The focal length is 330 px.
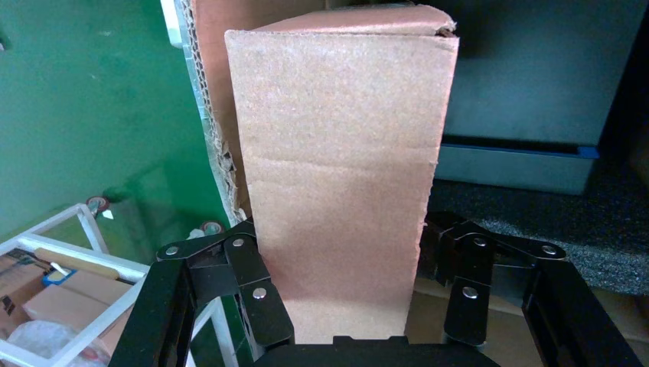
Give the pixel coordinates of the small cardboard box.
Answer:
(340, 167)

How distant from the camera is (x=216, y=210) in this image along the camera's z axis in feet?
2.079

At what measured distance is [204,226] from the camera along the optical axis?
657 millimetres
